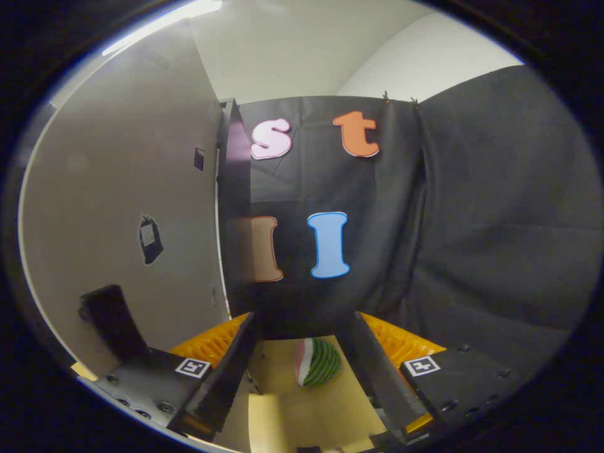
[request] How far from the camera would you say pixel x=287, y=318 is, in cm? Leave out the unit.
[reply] 87.9
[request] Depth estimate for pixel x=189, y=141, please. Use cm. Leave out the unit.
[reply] 26.2
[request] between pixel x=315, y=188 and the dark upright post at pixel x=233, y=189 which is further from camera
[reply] pixel x=315, y=188
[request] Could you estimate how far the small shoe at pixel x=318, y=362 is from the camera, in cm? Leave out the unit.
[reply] 55.8
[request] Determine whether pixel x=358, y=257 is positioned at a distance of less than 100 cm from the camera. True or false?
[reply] true
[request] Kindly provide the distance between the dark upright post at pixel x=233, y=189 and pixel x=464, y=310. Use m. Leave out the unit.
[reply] 0.853
